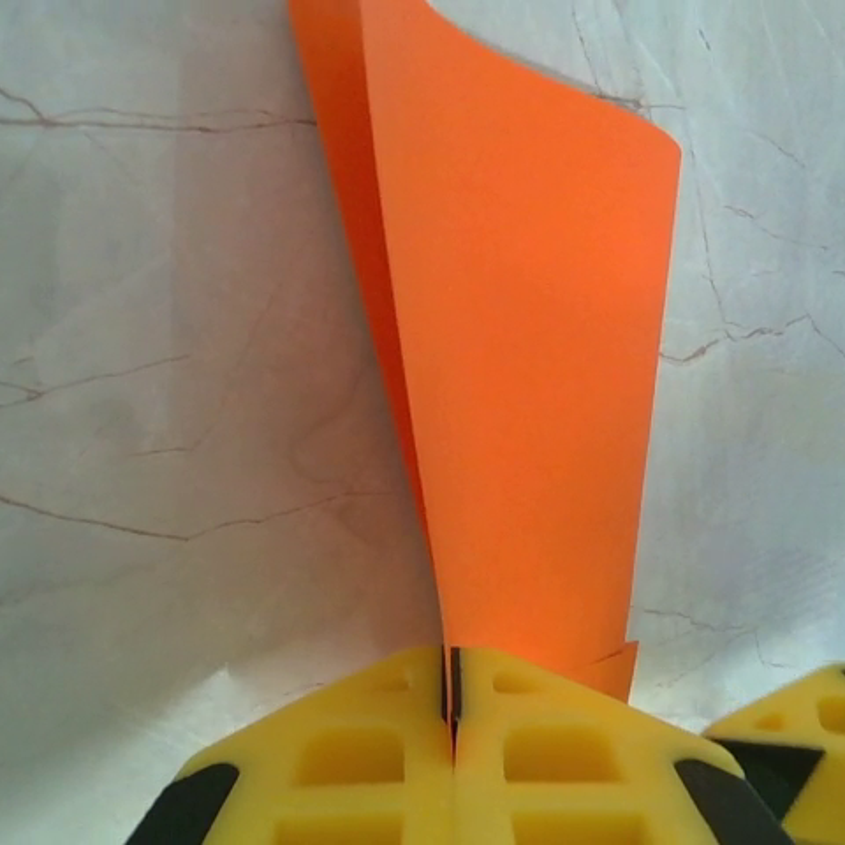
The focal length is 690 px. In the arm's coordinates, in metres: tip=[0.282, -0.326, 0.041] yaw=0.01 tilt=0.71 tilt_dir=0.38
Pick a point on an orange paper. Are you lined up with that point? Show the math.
Orange paper: pixel (506, 198)
Where the gripper would land if it went straight down: (362, 622)
Error right in the image ≈ 0.026 m
Error up in the image ≈ 0.066 m
Image right, in the arm's axes = (cos(yaw), sin(yaw)) = (cos(0.01), sin(0.01)) = (1.000, 0.010)
Image up, in the arm's axes = (-sin(yaw), cos(yaw)) = (-0.010, 1.000)
Move = error right * image right + error up * image up = 0.026 * (1.000, 0.010) + 0.066 * (-0.010, 1.000) = (0.025, 0.066) m
New position = tip + move = (0.282, -0.326) + (0.025, 0.066) = (0.307, -0.260) m
Length of the move = sqrt(0.025^2 + 0.066^2) = 0.071 m
Lined up (within 0.02 m)? 0.071 >= 0.02, so no
